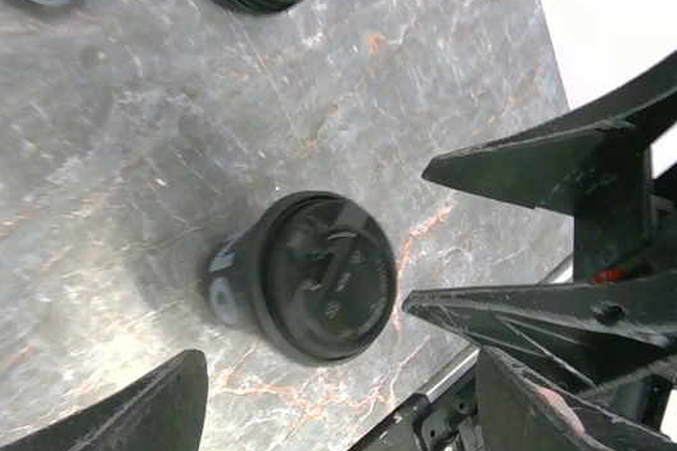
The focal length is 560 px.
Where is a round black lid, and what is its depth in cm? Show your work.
Position in the image: (328, 256)
Opposite edges: (313, 200), (344, 359)
Size in pixels = sqrt((344 - 313)^2 + (359 - 200)^2) = 162 px
Actual size: about 8.1 cm
Depth = focal length * actual size / size in pixels = 560 * 8.1 / 162 = 28.0 cm
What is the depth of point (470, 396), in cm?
48.3
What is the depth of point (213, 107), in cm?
34.8
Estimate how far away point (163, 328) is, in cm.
32.8
